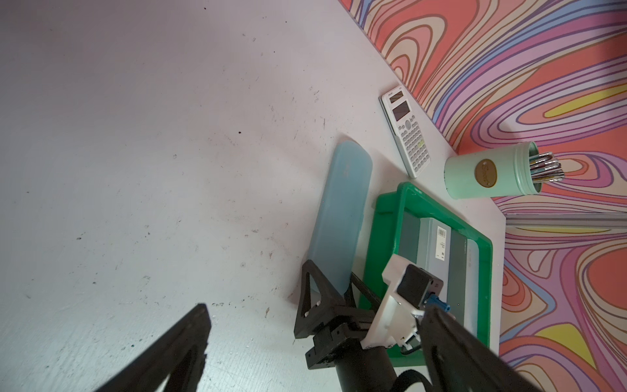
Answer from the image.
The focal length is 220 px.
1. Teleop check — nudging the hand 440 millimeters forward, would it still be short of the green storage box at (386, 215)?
No.
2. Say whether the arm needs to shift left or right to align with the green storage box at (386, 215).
Right.
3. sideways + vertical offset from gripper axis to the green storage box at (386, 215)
118 millimeters to the right; 105 millimeters down.
